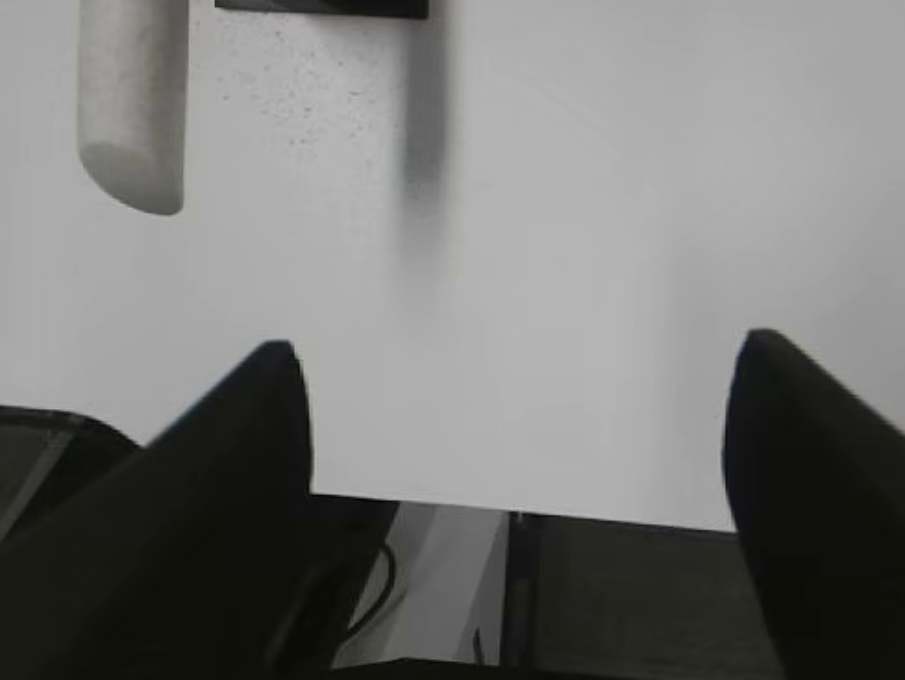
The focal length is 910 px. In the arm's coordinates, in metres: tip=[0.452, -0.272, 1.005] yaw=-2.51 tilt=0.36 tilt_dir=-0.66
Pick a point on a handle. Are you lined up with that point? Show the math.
Handle: pixel (132, 49)
Going straight down, the gripper lands at: (572, 238)
Gap right in the image ≈ -0.087 m
Gap up in the image ≈ 0.056 m
Image right, in the arm's axes = (cos(yaw), sin(yaw)) = (cos(-2.51), sin(-2.51)) = (-0.807, -0.590)
Image up, in the arm's axes = (-sin(yaw), cos(yaw)) = (0.590, -0.807)
Move = gap right × image right + gap up × image up = -0.087 × (-0.807, -0.590) + 0.056 × (0.590, -0.807) = (0.103, 0.006) m
New position = tip + move = (0.452, -0.272) + (0.103, 0.006) = (0.555, -0.266) m
Length of the move = √(0.103² + 0.006²) = 0.103 m
Lined up (within 0.02 m)? 0.103 ≥ 0.02, so no
